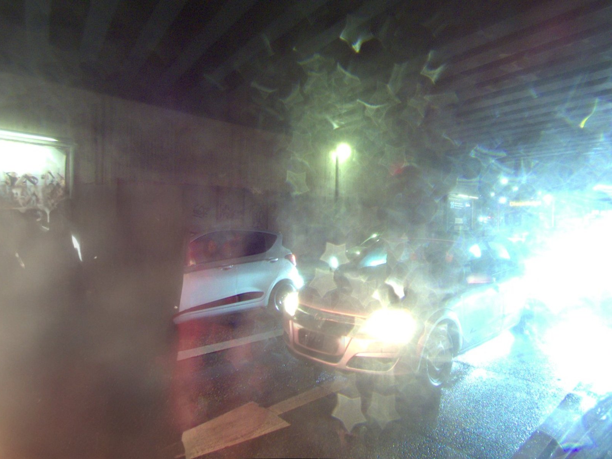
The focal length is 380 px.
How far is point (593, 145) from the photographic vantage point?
1844cm

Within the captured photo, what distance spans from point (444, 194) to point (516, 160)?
4.48 metres

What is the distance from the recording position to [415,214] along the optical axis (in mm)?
21450

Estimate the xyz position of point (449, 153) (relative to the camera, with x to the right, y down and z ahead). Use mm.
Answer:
(7877, -4054, 21197)

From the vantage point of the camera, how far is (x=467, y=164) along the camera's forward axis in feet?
80.8

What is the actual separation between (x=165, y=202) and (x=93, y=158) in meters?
2.25

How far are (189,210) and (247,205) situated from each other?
2220 mm

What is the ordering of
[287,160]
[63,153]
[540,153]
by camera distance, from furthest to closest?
[540,153], [287,160], [63,153]

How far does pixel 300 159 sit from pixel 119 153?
6.93 meters

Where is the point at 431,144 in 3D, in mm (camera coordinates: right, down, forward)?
(5963, -3911, 18315)

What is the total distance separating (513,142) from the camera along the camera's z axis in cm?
1826

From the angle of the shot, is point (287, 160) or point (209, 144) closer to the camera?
point (209, 144)

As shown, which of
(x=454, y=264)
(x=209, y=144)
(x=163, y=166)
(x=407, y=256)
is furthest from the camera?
(x=209, y=144)

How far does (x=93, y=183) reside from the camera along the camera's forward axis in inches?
389

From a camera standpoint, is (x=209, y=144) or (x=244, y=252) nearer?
(x=244, y=252)

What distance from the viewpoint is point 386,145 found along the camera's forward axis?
18961 mm

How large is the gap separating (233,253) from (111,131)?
6744 millimetres

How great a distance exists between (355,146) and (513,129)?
6.90 meters

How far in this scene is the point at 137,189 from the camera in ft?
35.1

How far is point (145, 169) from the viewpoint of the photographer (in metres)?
10.8

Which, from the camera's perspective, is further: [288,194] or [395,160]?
[395,160]

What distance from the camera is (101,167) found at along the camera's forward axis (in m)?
10.1

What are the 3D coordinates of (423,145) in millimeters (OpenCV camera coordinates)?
(5755, -3957, 18863)
